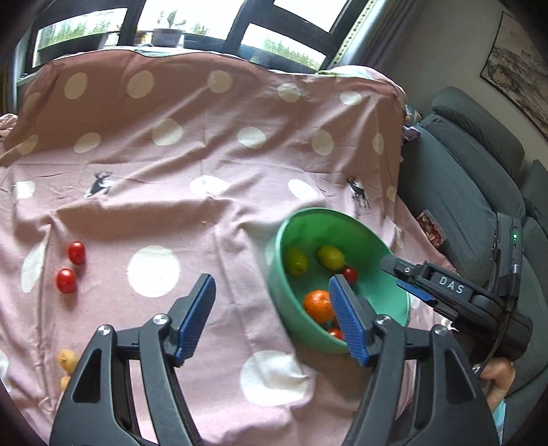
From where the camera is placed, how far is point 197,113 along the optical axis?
0.400 m

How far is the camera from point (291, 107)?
0.505 m

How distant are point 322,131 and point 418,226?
413 mm

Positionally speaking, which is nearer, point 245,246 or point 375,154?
point 245,246

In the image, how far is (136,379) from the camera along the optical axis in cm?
12.8

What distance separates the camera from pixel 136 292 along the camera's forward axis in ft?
0.624

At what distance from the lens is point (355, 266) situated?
324 millimetres

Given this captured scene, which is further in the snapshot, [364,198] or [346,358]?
[364,198]

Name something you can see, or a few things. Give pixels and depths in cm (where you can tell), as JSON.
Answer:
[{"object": "grey sofa", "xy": [462, 191]}, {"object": "patterned packet", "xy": [431, 230], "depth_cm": 52.2}]

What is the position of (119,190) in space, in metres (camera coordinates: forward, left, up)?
(0.235, 0.221, 0.048)

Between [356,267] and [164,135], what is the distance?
437 millimetres

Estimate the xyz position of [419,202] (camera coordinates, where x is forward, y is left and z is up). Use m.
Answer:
(0.587, -0.488, 0.076)

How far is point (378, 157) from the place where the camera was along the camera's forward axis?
0.550 metres

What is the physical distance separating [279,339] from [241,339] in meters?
0.041

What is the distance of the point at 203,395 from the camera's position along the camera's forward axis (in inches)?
5.75

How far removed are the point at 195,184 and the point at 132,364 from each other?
0.285 metres

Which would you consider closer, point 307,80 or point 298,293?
point 298,293

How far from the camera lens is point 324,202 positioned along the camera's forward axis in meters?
0.430
